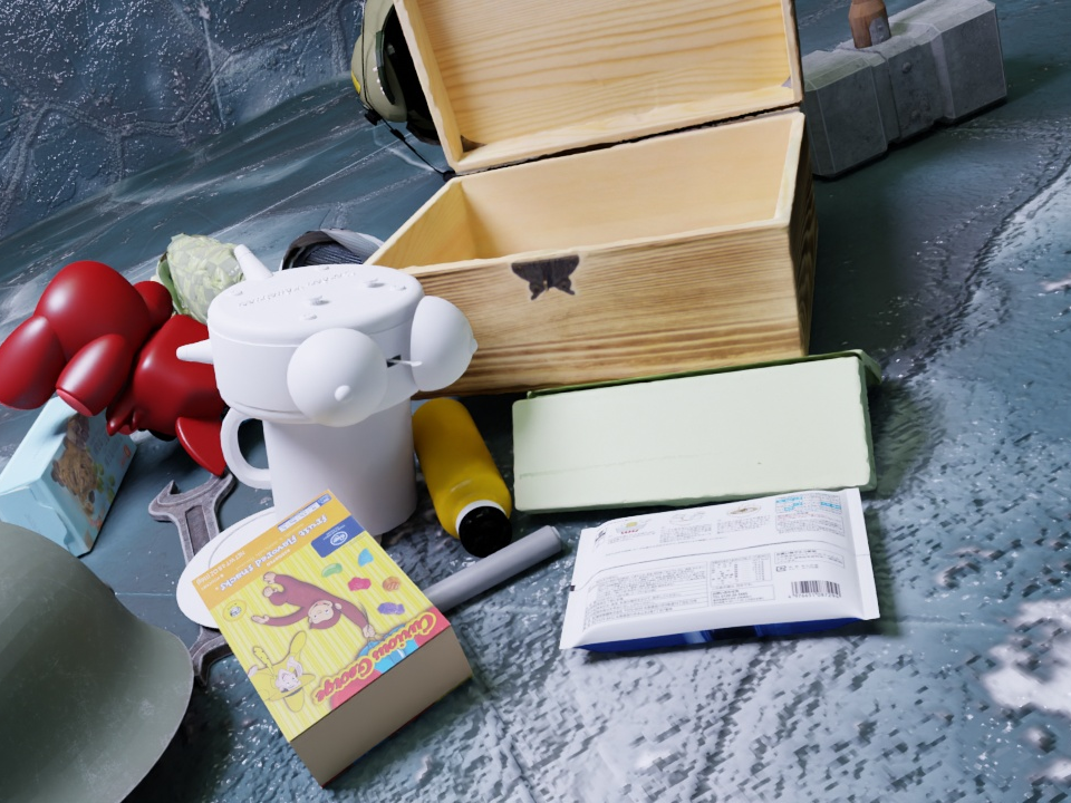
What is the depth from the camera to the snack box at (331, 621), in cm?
51.5
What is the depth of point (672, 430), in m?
0.522
